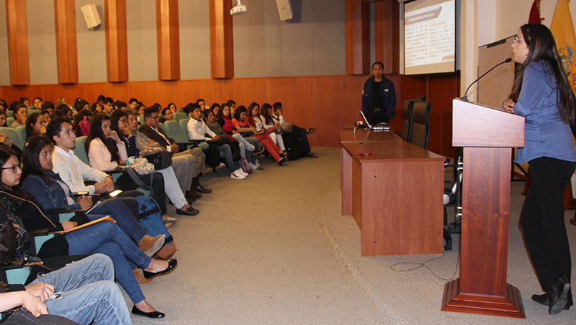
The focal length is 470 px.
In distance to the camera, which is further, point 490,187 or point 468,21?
point 468,21

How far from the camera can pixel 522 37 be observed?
2.49 metres

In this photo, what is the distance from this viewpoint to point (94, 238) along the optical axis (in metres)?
2.58

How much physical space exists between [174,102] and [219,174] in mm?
4551

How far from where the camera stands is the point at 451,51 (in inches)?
316

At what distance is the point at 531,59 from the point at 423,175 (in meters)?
1.11

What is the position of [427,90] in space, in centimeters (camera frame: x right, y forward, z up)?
(270, 916, 139)

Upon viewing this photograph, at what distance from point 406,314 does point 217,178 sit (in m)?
5.00

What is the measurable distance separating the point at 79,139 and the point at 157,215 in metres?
1.48

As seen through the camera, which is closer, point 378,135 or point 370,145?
point 370,145

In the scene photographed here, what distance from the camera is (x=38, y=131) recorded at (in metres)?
4.87

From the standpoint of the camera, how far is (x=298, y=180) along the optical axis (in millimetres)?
6809

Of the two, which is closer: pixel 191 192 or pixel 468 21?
pixel 191 192

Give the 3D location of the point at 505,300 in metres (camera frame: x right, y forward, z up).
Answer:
(1.14, 2.50, -0.72)

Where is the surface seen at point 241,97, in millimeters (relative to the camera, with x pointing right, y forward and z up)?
(-1112, 11214, 1547)

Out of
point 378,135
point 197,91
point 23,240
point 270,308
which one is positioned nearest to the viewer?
point 23,240

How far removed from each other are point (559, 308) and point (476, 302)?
41 centimetres

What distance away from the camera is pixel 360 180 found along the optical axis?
152 inches

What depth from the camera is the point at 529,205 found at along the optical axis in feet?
8.42

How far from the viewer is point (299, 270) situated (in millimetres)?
3286

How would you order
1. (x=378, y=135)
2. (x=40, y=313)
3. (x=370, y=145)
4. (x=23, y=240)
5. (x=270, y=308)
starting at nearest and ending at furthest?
(x=40, y=313) → (x=23, y=240) → (x=270, y=308) → (x=370, y=145) → (x=378, y=135)

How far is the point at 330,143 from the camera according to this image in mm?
11065

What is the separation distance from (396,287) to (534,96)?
1324 mm
